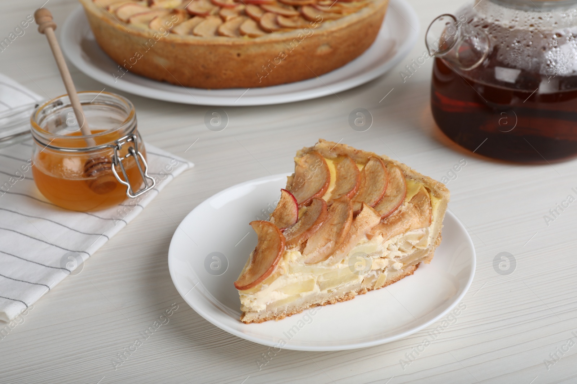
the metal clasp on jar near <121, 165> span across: 2.4 centimeters
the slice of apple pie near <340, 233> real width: 9.6 centimeters
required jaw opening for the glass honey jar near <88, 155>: 8.8 centimeters
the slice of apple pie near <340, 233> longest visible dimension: 13.9 centimeters
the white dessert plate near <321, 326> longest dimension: 17.9 centimeters
